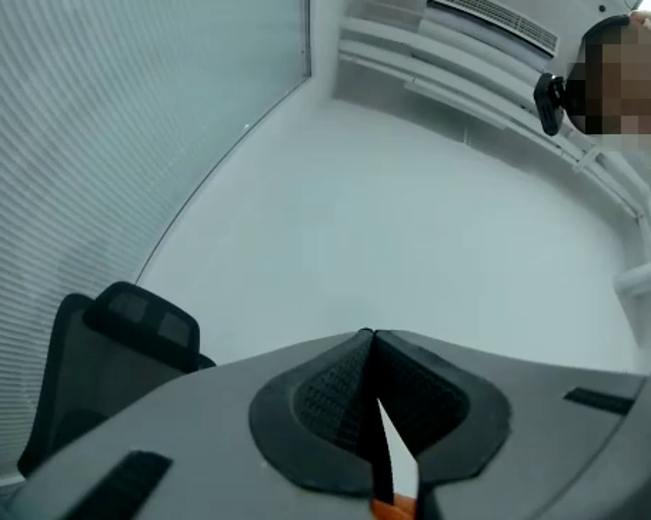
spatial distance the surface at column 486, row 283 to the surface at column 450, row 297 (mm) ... 231
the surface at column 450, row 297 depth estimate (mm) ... 932
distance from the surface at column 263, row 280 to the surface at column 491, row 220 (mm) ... 1304
